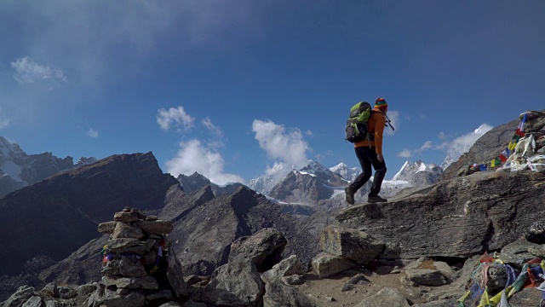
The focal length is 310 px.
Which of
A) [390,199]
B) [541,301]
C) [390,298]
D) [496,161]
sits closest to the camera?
[541,301]

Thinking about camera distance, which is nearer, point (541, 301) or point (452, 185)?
point (541, 301)

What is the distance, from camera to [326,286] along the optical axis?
10.7 meters

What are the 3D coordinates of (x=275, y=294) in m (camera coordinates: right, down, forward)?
(0.09, 4.08, 8.94)

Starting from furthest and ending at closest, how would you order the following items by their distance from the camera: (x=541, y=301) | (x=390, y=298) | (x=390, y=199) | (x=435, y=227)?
(x=390, y=199), (x=435, y=227), (x=390, y=298), (x=541, y=301)

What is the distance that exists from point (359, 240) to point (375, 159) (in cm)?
310

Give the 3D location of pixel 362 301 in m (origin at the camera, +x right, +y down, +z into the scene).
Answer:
(2.51, 4.13, 8.65)

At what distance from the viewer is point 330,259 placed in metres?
11.7

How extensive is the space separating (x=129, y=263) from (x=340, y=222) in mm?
8336

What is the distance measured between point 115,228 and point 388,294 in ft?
29.7

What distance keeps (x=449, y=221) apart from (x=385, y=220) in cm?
226

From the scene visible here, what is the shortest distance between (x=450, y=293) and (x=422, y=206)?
4.46 meters

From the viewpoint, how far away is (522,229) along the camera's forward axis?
33.7 feet

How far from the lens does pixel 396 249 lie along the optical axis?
1197cm

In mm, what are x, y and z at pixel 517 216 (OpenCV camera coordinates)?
(8361, 2138, 10555)

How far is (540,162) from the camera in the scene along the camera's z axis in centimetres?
1129

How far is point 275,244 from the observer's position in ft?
49.5

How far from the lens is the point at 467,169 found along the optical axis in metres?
19.1

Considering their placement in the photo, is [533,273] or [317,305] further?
[317,305]

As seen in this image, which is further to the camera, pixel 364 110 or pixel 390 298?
pixel 364 110

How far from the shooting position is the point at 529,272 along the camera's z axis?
694cm

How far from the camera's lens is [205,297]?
9.86m

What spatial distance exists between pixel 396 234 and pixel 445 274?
8.10 feet
